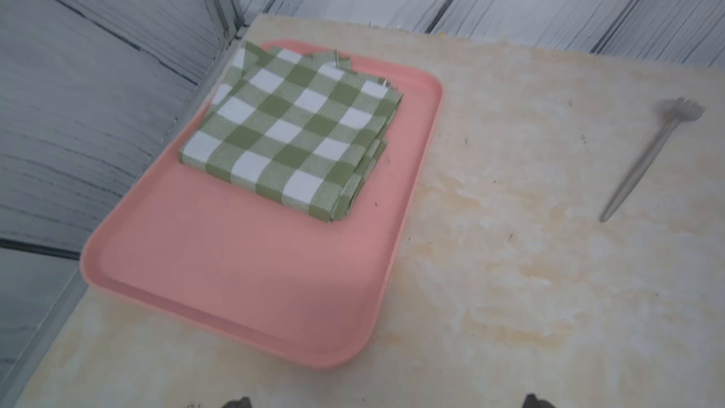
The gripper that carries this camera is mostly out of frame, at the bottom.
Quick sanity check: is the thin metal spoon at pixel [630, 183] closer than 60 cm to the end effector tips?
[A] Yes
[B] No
[A] Yes
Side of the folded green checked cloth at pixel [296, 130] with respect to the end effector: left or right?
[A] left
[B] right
[A] left
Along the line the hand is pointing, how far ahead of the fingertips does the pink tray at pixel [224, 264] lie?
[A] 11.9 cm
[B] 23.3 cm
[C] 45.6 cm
[A] 11.9 cm
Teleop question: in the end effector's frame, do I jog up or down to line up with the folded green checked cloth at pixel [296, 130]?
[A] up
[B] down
[A] up
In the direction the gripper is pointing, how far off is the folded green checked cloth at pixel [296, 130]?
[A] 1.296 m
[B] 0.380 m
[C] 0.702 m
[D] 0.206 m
[D] 0.206 m
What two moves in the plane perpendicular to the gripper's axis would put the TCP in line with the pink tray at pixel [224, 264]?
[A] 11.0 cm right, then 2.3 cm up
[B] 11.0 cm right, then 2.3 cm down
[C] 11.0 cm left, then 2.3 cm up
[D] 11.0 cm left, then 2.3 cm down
[D] 11.0 cm left, then 2.3 cm down
